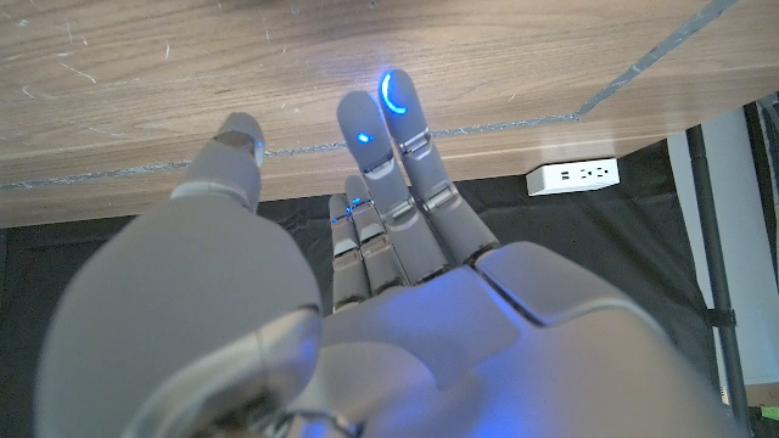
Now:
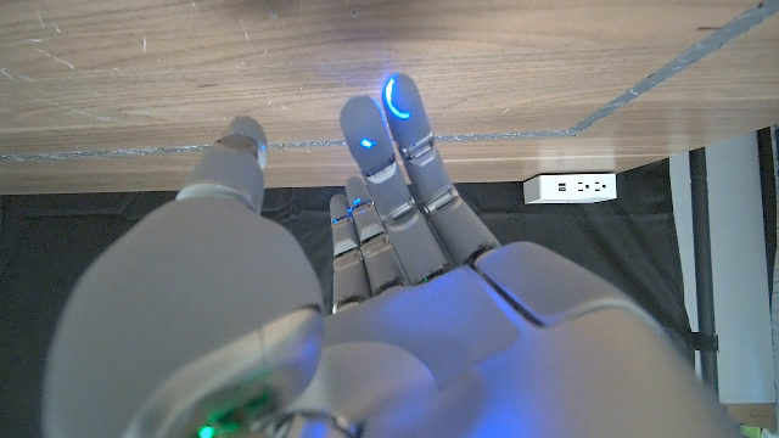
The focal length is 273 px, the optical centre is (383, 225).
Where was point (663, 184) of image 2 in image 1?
[664, 165]
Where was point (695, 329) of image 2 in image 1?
[711, 305]
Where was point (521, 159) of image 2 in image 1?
[524, 150]
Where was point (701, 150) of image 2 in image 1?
[698, 127]
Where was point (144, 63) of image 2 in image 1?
[164, 72]
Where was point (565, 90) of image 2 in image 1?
[570, 71]
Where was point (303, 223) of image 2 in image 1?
[310, 232]
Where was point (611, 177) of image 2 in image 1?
[612, 162]
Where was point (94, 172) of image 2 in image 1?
[101, 195]
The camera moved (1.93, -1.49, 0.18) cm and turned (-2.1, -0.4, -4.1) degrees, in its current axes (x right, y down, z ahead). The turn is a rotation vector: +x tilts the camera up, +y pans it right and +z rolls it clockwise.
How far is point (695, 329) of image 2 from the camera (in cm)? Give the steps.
Match in image 1: (711, 305)
Lens distortion: small, but non-square pixels can throw off triangulation
Depth ≈ 47.1 cm
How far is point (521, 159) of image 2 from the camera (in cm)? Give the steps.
Match in image 1: (524, 150)
Lens distortion: small
With the camera's turn undone = (524, 150) rotated by (2.1, 0.4, 4.1) degrees = (533, 149)
Disparity in x = 533 - 521 = 12 px
Pixels from centre = 533 - 383 = 150 px
Depth = (focal length * move right - pixels from centre * move ahead) / disparity = (273 * 1.93 - 150 * 0.18) / 12 = (526.89 - 27) / 12 = 499.89 / 12 = 41.7 cm
